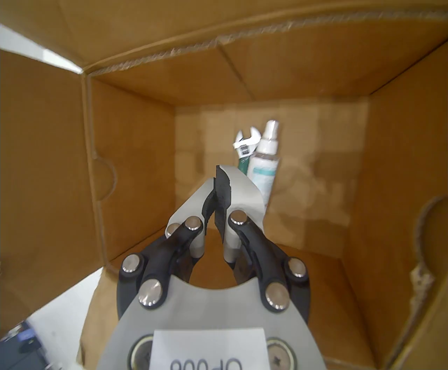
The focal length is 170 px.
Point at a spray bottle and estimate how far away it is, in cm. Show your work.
Position in the image: (263, 163)
Endpoints: (250, 158), (277, 165)
Size in the image = √((277 - 250)² + (165 - 158)²) = 28 px
Real size ≈ 3.7 cm
Distance = focal length · real size / size in the image = 170 · 3.7 / 28 = 22.5 cm
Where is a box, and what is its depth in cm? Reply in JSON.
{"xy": [103, 152], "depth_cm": 20.1}
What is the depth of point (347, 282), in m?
0.196
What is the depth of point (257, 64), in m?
0.142
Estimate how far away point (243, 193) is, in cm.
9.9
